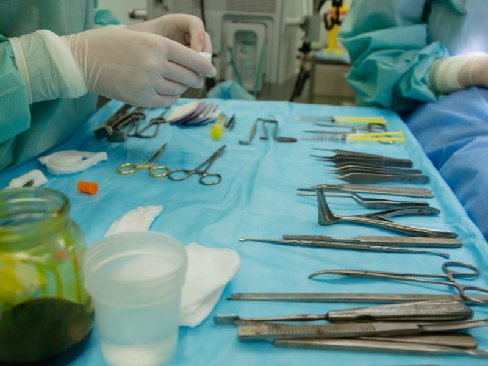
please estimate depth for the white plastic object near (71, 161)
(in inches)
31.9 in.

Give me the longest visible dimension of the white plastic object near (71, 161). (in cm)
8.5 cm.

